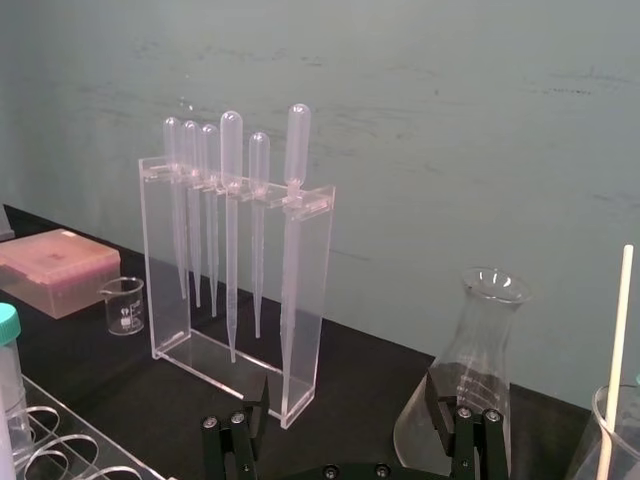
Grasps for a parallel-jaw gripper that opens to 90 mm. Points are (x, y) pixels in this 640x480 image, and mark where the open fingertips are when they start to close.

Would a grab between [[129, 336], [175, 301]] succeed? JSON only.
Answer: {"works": false, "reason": "slips"}

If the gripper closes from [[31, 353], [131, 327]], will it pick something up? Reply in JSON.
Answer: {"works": false, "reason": "misses"}

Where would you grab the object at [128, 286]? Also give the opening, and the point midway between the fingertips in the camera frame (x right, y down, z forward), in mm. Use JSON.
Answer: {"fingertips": [[92, 316], [156, 305]], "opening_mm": 61, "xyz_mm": [-206, 67, 407]}

